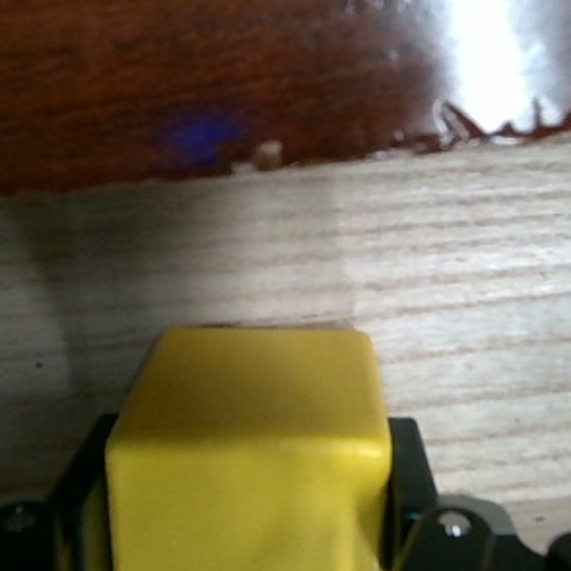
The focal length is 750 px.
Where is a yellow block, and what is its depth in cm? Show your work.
Position in the image: (249, 445)
Edges: (109, 488), (385, 488)
Size in pixels = 385 - 109 = 276 px
Physical size: about 4.8 cm
Distance from the camera = focal length * physical size / size in pixels = 750 * 4.8 / 276 = 13.0 cm
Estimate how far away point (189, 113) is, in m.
0.086
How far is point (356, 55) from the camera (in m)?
0.086
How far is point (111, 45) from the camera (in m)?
0.085
